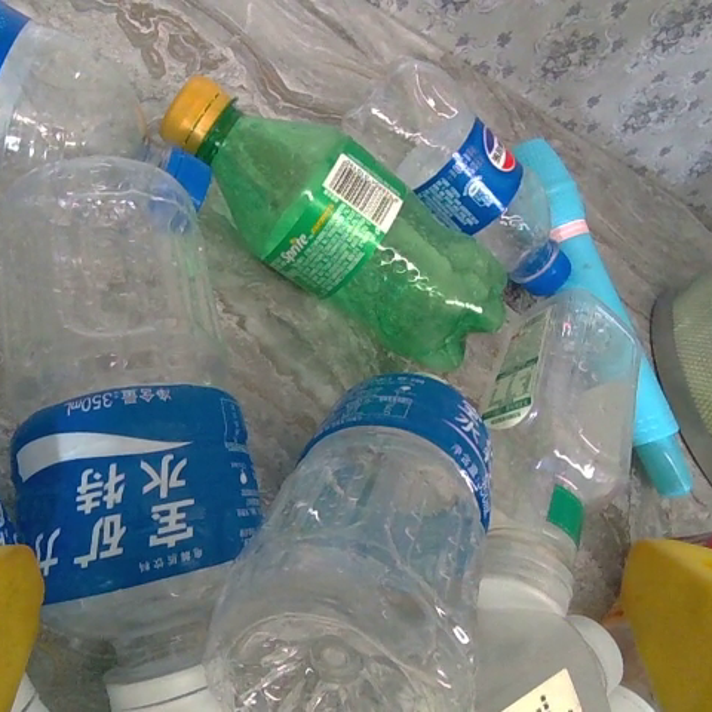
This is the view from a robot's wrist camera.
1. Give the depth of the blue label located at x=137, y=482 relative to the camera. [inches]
5.3 inches
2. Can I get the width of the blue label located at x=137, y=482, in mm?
58 millimeters
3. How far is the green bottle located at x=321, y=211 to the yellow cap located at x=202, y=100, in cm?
6.2 centimeters
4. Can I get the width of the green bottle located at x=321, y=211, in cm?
5.9 centimeters
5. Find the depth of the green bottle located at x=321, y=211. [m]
0.220 meters
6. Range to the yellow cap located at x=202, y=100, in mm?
219 millimeters
